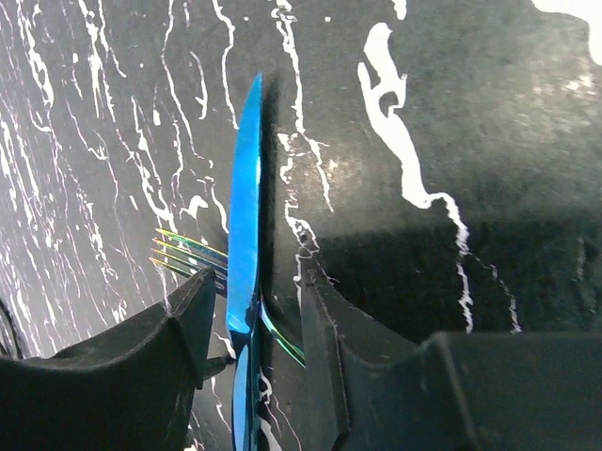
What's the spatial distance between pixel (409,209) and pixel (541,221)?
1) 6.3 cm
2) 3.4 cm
2)
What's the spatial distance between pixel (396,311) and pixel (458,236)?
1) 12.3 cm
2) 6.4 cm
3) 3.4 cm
3)
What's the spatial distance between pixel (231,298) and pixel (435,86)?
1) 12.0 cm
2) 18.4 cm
1)
